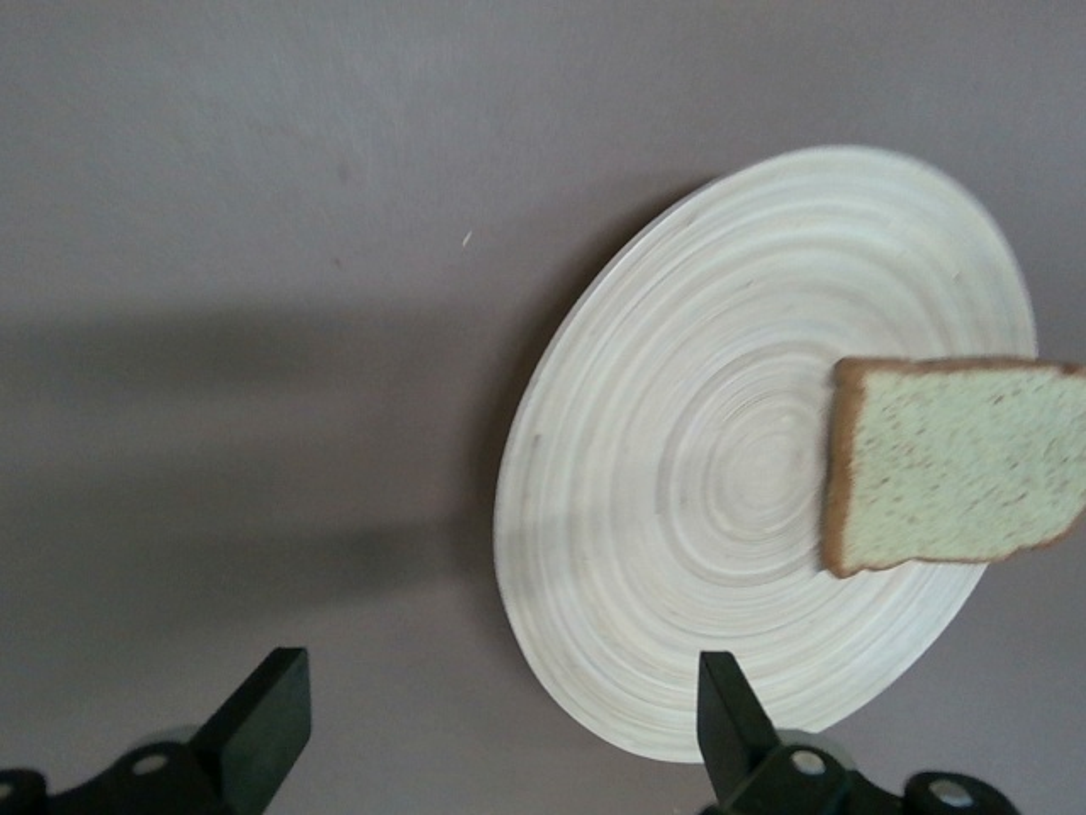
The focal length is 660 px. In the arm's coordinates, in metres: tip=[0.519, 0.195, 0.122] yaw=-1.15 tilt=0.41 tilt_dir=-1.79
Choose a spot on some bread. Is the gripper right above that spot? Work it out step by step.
Bread: pixel (956, 454)
Going straight down, the gripper lands at: (424, 473)
Offset right in the picture ≈ 0.258 m
Offset up in the picture ≈ -0.016 m (as if seen from straight overhead; perspective puts the point's pixel above the landing spot)
Picture right, in the arm's axes = (cos(yaw), sin(yaw)) = (cos(-1.15), sin(-1.15)) = (0.408, -0.913)
Picture up, in the arm's axes = (-sin(yaw), cos(yaw)) = (0.913, 0.408)
Move = offset right × picture right + offset up × picture up = 0.258 × (0.408, -0.913) + (-0.016) × (0.913, 0.408) = (0.091, -0.242) m
New position = tip + move = (0.519, 0.195) + (0.091, -0.242) = (0.610, -0.047) m
Length of the move = √(0.091² + (-0.242)²) = 0.259 m
Lined up (within 0.02 m)? 0.259 ≥ 0.02, so no
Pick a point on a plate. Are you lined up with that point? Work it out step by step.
Plate: pixel (662, 479)
Going straight down, the gripper lands at: (424, 473)
Offset right in the picture ≈ 0.107 m
Offset up in the picture ≈ -0.016 m
Picture right, in the arm's axes = (cos(yaw), sin(yaw)) = (cos(-1.15), sin(-1.15)) = (0.408, -0.913)
Picture up, in the arm's axes = (-sin(yaw), cos(yaw)) = (0.913, 0.408)
Move = offset right × picture right + offset up × picture up = 0.107 × (0.408, -0.913) + (-0.016) × (0.913, 0.408) = (0.029, -0.104) m
New position = tip + move = (0.519, 0.195) + (0.029, -0.104) = (0.548, 0.091) m
Length of the move = √(0.029² + (-0.104)²) = 0.108 m
Lined up (within 0.02 m)? 0.108 ≥ 0.02, so no
